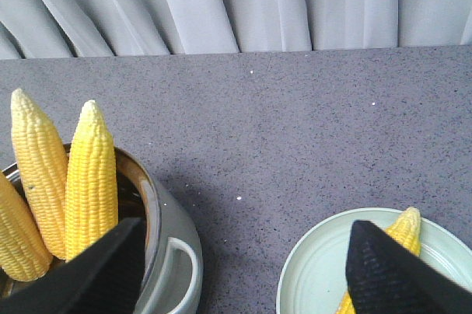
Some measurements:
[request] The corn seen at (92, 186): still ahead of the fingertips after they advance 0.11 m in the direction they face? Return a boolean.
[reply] true
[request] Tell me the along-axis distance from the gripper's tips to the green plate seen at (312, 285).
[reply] Along the tool axis, the green plate seen at (312, 285) sits beyond the tool tip by 215 mm.
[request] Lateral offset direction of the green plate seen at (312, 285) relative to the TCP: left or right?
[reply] Aligning the TCP with the green plate seen at (312, 285) requires a shift to the right.
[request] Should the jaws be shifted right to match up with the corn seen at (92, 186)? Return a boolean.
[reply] false
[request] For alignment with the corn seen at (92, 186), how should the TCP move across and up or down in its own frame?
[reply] In the end effector's frame, pointing the fingers straight at the corn seen at (92, 186) calls for a shift of 140 mm to the left and 86 mm down.
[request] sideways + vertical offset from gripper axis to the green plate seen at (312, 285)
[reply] In the gripper's own frame, pointing the fingers straight at the green plate seen at (312, 285) calls for a shift of 67 mm to the right and 198 mm down.
